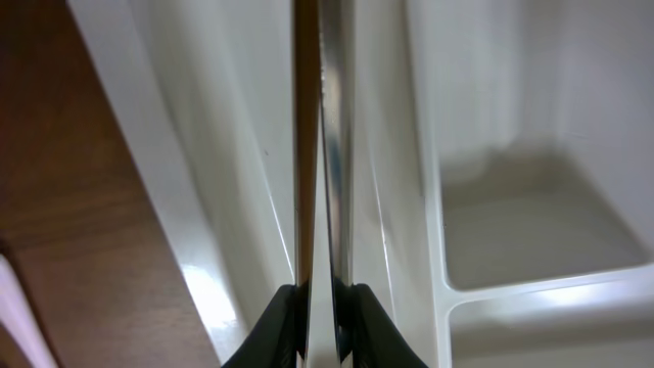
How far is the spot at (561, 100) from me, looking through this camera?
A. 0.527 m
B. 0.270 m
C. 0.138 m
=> C
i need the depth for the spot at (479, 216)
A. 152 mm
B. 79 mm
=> A
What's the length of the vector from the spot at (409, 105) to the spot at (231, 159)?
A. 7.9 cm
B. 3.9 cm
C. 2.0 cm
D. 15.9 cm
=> A
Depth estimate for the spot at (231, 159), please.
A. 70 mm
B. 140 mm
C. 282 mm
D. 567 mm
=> B
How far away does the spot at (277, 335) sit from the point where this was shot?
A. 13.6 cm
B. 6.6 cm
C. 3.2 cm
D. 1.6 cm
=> B
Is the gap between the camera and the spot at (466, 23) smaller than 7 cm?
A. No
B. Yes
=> A
